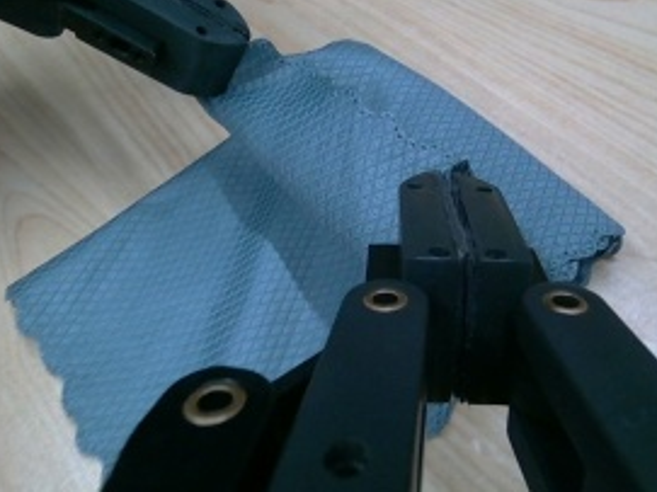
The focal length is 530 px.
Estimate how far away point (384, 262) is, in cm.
8.4
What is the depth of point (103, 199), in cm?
18.3
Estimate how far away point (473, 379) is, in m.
0.078
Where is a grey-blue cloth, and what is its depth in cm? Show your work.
Location: (207, 279)
Edges: (18, 320), (495, 130)
Size in the image = sqrt((495 - 18)**2 + (320 - 130)**2) = 513 px
Actual size ~ 15.3 cm
Depth = focal length * actual size / size in the image = 530 * 15.3 / 513 = 15.8 cm
